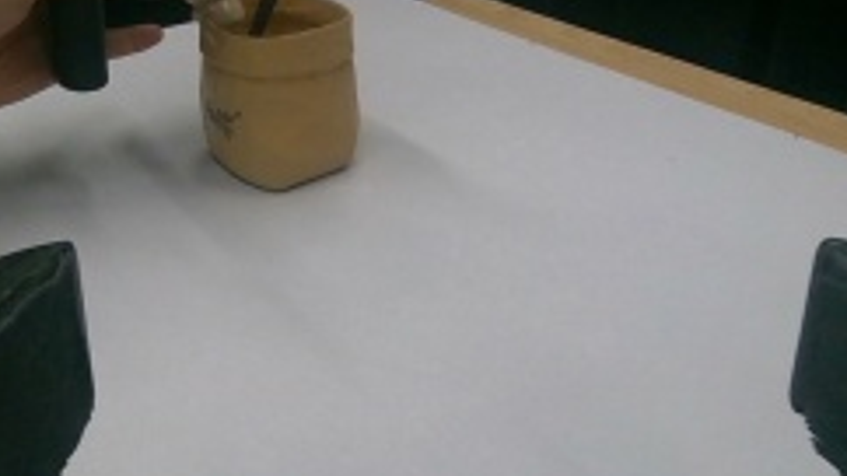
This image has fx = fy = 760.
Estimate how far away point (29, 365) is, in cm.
7.7
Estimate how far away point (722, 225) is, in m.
0.339
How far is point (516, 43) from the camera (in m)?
0.552
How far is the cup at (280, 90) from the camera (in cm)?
36.5
